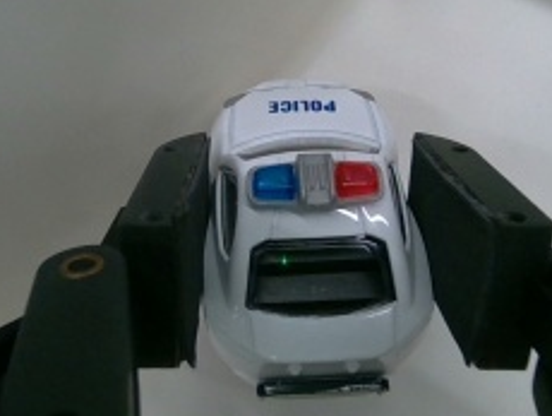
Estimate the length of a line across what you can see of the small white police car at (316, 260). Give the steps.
True size ≈ 5.3 cm
Opposite edges: (309, 81), (322, 391)
Apparent size = √((322 − 309)² + (391 − 81)²) = 310 px
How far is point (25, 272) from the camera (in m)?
0.110
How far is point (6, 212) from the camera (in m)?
0.098
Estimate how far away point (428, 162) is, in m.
0.088
